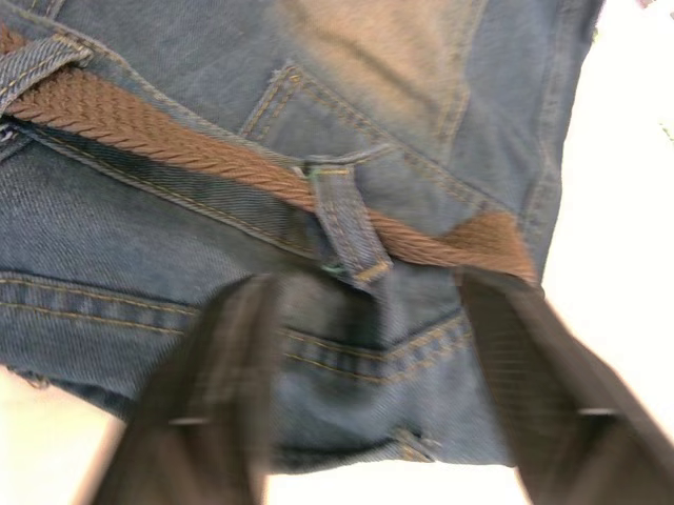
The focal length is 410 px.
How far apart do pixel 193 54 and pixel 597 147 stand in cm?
30.8

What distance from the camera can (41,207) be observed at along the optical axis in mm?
115

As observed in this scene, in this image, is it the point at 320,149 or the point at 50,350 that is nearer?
the point at 50,350

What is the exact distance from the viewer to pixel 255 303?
8.0 centimetres

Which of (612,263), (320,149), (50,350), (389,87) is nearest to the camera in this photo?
(50,350)

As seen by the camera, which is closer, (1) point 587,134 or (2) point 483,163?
(2) point 483,163

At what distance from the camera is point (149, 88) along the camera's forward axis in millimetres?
137

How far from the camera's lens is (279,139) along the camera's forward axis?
0.508 feet

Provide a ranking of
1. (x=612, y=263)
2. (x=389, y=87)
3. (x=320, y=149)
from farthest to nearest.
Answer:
(x=612, y=263) > (x=389, y=87) > (x=320, y=149)

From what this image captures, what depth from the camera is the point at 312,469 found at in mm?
133

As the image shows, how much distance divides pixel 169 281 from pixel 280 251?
0.122 ft

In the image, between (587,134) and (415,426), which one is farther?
(587,134)

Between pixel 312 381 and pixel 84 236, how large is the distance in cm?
8.2

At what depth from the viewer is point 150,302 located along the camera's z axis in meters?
0.120

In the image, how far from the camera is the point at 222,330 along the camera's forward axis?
2.70 inches

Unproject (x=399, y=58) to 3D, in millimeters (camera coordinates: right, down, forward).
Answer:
(36, -107, 229)

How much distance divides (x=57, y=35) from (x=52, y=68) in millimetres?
19

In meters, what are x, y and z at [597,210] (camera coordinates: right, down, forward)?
(0.200, -0.029, 0.309)

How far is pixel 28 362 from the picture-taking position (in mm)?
114

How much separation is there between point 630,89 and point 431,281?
33.7 centimetres

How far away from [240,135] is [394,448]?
0.399 feet

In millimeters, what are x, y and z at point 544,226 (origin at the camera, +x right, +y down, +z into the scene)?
(110, -12, 215)

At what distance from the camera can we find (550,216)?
0.725ft
